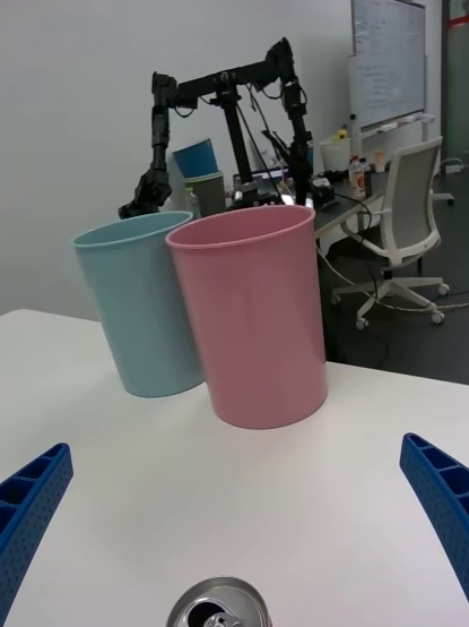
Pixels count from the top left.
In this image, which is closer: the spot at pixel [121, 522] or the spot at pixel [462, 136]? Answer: Between the spot at pixel [462, 136] and the spot at pixel [121, 522], the nearer to the camera turns out to be the spot at pixel [121, 522].
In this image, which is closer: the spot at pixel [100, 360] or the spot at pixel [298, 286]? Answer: Between the spot at pixel [298, 286] and the spot at pixel [100, 360], the nearer to the camera turns out to be the spot at pixel [298, 286].
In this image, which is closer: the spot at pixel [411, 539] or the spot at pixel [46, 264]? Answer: Between the spot at pixel [46, 264] and the spot at pixel [411, 539], the nearer to the camera turns out to be the spot at pixel [411, 539].
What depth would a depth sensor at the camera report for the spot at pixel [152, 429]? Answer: The depth at the spot at pixel [152, 429] is 21.4 inches.
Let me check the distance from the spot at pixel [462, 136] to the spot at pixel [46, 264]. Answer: The direct distance between the spot at pixel [462, 136] and the spot at pixel [46, 264] works out to 258.1 inches.
